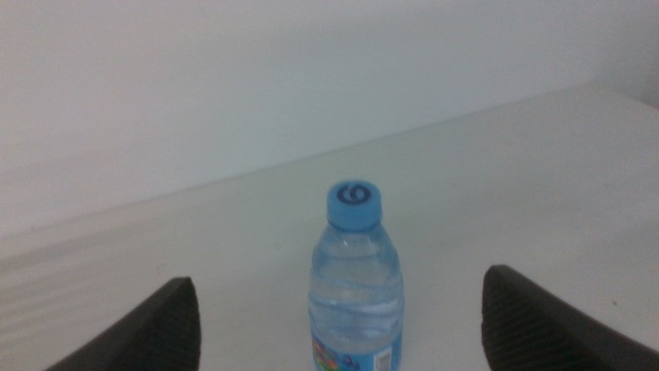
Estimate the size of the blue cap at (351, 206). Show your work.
True size: about 3.2 cm
Edge pixels: (327, 206), (380, 206)
Size in pixels = 380 - 327 = 53 px
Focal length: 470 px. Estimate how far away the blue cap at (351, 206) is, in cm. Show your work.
Distance = focal length * true size / size in pixels = 470 * 3.2 / 53 = 28.4 cm
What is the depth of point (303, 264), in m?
0.48
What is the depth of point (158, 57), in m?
0.49
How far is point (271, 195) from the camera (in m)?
0.58
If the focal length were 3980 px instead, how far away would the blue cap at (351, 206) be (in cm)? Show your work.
Distance = focal length * true size / size in pixels = 3980 * 3.2 / 53 = 240.3 cm
